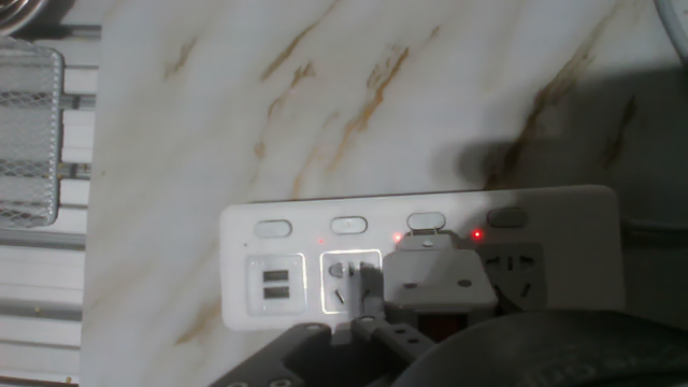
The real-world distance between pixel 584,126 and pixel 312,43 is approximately 17 cm.
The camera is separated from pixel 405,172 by 29 cm.
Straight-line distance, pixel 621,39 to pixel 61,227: 36 cm.
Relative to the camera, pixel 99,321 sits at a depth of 31 cm.
